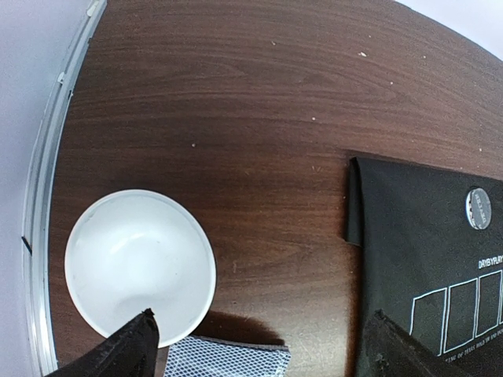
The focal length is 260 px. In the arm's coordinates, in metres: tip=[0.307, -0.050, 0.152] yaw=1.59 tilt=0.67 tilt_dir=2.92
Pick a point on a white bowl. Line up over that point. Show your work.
White bowl: at (138, 255)
Spot straight below the gripper: (235, 285)
Gap right in the picture ~ -0.087 m
Gap up in the picture ~ 0.026 m
Picture right, in the arm's axes = (cos(yaw), sin(yaw)) = (cos(1.59), sin(1.59)) = (-0.019, 1.000)
Picture up, in the arm's axes = (-sin(yaw), cos(yaw)) = (-1.000, -0.019)
Move = gap right * picture right + gap up * picture up = -0.087 * (-0.019, 1.000) + 0.026 * (-1.000, -0.019) = (-0.024, -0.087) m
Goal = tip + move = (0.307, -0.050) + (-0.024, -0.087) = (0.283, -0.137) m
Length of the move = sqrt((-0.024)**2 + (-0.087)**2) = 0.090 m
Lined up before moving (within 0.02 m)? 0.090 >= 0.02, so no
